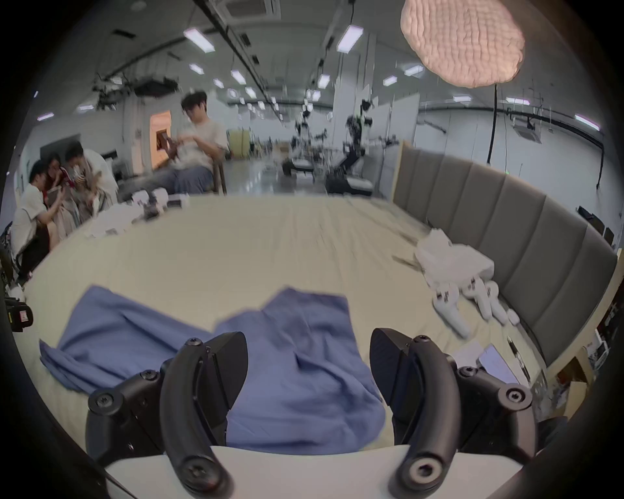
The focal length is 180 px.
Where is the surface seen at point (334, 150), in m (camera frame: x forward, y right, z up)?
(3.468, 0.471, 2.067)

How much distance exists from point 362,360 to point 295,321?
12.9 cm

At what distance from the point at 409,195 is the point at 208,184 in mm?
1315

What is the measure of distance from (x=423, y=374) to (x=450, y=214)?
78.0cm

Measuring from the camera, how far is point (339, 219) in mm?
713

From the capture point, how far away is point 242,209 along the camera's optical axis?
0.723 meters

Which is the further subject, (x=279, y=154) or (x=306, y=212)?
(x=279, y=154)

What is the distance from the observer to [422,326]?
0.311 m

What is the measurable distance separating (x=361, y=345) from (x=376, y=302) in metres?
0.114

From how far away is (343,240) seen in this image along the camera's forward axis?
0.568m

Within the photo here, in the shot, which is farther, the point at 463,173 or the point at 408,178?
the point at 408,178

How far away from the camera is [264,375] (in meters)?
0.219

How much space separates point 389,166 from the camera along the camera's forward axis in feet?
9.159

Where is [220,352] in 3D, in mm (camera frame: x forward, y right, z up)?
(60, -36, -40)

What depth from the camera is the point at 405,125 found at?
6.905ft

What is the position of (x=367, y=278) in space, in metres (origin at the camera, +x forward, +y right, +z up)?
(0.424, 0.131, -0.069)

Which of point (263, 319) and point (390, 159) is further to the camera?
point (390, 159)

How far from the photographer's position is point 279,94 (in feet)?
17.283

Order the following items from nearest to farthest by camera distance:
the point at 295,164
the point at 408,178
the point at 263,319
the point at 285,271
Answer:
the point at 263,319 < the point at 285,271 < the point at 408,178 < the point at 295,164

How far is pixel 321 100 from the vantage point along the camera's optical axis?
5372mm

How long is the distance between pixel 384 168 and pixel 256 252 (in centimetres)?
327.6

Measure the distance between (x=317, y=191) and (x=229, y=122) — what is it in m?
5.614

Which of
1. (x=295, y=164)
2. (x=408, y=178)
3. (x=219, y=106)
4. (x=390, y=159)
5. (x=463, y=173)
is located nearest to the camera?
(x=463, y=173)
